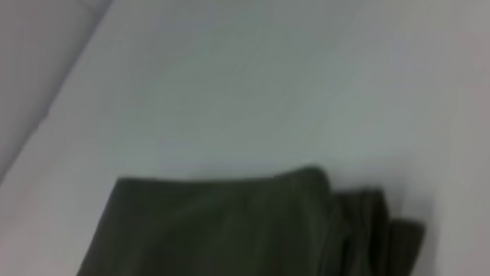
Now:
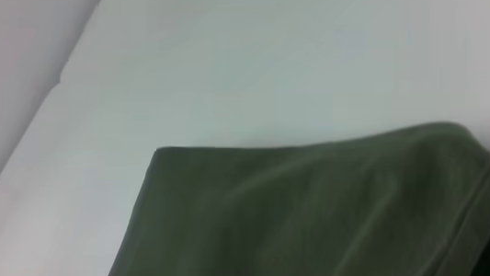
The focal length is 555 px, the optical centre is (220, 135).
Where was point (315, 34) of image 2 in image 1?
[250, 90]
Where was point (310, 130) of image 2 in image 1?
[238, 167]
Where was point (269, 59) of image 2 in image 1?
[216, 108]
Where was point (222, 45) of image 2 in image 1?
[182, 94]
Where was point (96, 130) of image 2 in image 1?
[77, 162]
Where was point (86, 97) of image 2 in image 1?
[70, 133]
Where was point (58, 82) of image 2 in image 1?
[46, 117]
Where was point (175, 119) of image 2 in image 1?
[141, 154]
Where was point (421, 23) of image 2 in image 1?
[320, 88]
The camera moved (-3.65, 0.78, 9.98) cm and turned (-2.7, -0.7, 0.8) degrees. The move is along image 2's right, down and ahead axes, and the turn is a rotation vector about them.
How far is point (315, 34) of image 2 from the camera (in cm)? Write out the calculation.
In image 1: (250, 90)
Lens distortion: small
With the camera's turn undone = (250, 90) rotated by (2.7, 0.7, -0.8) degrees = (256, 63)
Disparity in x = 256 - 315 = -59 px
Pixels from centre = 256 - 220 = 36 px
Depth = (focal length × move right - pixels from centre × move ahead) / disparity = (555 × (-3.65) - 36 × 9.98) / (-59) = (-2025.75 - 359.28) / (-59) = -2385.03 / (-59) = 40.4 cm
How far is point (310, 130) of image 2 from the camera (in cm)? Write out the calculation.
In image 1: (238, 167)
Lens distortion: small
With the camera's turn undone = (238, 167) rotated by (2.7, 0.7, -0.8) degrees = (245, 141)
Disparity in x = 245 - 310 = -65 px
Pixels from centre = 245 - 220 = 25 px
Depth = (focal length × move right - pixels from centre × move ahead) / disparity = (555 × (-3.65) - 25 × 9.98) / (-65) = (-2025.75 - 249.5) / (-65) = -2275.25 / (-65) = 35.0 cm
